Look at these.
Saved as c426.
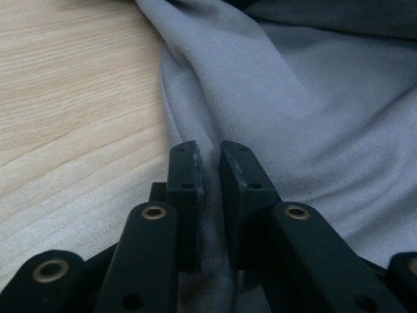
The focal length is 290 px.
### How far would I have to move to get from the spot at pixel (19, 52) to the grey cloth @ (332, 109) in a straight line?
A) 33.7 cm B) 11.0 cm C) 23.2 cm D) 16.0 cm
D

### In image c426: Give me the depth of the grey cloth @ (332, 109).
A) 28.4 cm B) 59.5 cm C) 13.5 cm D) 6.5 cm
C

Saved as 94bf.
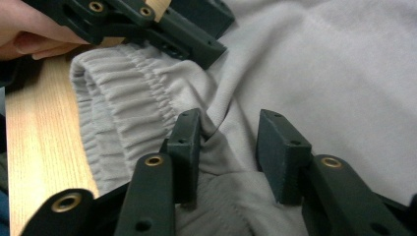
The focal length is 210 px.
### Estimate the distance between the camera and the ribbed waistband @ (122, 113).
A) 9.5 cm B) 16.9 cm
A

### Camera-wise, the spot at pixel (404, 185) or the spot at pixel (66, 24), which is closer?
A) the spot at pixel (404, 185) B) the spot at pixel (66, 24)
A

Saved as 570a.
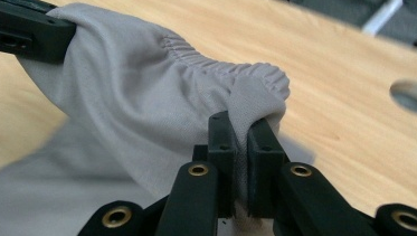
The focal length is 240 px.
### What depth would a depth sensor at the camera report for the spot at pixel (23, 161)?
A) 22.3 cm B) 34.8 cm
A

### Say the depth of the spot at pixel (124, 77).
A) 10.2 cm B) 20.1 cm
A

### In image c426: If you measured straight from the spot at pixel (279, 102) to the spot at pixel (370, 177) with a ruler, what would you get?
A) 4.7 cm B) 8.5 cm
A

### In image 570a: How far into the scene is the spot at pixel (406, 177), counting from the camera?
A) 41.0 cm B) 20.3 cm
B

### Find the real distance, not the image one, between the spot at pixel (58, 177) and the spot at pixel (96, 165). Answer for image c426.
1.6 cm

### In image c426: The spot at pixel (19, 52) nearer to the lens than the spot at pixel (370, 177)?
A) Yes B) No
B

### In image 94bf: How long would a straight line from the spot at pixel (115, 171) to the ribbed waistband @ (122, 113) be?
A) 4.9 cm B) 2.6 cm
B

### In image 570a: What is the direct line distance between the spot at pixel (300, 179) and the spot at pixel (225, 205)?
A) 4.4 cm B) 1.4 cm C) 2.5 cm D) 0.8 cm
C

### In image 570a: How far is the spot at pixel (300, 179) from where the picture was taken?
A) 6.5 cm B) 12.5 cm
A

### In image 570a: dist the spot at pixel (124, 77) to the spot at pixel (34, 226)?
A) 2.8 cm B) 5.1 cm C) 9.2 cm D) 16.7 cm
D

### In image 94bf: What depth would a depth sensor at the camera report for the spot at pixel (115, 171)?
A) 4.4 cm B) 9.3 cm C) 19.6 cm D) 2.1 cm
B

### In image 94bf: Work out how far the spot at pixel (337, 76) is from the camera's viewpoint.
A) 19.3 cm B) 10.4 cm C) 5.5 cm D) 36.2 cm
B

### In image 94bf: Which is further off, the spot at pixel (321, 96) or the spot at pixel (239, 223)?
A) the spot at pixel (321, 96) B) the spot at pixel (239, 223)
A

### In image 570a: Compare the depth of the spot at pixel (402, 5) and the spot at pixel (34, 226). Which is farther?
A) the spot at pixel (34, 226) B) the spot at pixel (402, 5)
B

